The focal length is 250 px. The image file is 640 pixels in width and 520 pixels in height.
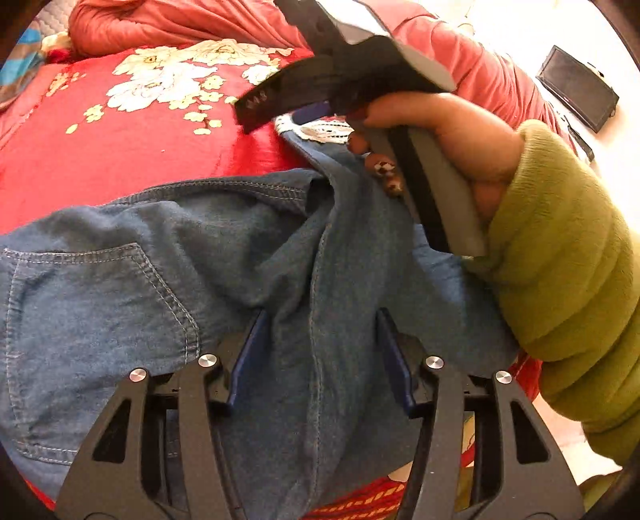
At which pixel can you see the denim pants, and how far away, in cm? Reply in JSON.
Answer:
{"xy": [119, 280], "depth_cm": 9.0}

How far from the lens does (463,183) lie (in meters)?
0.117

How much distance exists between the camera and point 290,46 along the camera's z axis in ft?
1.292

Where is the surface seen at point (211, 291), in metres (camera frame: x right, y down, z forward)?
(-0.050, 0.017, 0.105)

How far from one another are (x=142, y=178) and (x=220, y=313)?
0.126 metres

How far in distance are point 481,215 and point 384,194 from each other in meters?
0.065

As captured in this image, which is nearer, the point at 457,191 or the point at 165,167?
the point at 457,191

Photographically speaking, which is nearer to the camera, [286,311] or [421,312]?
[286,311]

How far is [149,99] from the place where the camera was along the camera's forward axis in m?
0.196

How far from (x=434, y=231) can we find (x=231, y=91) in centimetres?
27.9

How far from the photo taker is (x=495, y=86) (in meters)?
0.422

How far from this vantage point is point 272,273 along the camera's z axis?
0.114 meters

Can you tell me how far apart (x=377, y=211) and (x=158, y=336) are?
138 mm

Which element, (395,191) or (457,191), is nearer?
(457,191)

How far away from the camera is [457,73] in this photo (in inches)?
17.64

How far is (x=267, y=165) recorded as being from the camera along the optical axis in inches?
7.23

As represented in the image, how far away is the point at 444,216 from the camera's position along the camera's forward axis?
0.125 m

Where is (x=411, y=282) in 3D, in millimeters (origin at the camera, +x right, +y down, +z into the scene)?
(60, 17, 152)
